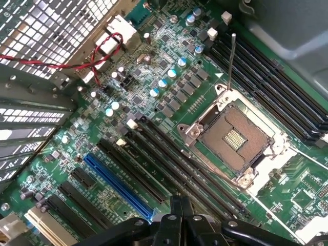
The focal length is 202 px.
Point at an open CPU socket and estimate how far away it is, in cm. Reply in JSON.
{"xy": [236, 135], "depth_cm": 20.6}
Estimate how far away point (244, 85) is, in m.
0.20
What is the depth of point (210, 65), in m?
0.21
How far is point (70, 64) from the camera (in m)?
0.18
